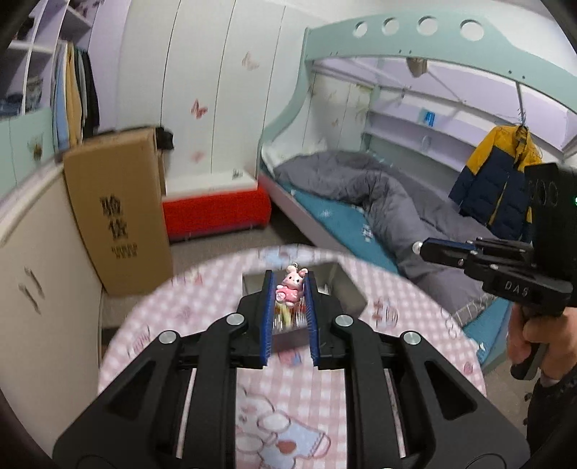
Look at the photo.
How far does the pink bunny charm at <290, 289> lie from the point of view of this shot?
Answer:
0.12 m
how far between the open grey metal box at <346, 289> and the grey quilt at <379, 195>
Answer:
0.97 m
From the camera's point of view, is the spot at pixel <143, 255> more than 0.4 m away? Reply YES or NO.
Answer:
YES
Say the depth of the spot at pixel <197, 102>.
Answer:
1.29 m
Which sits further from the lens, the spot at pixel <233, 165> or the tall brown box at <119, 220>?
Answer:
the spot at pixel <233, 165>
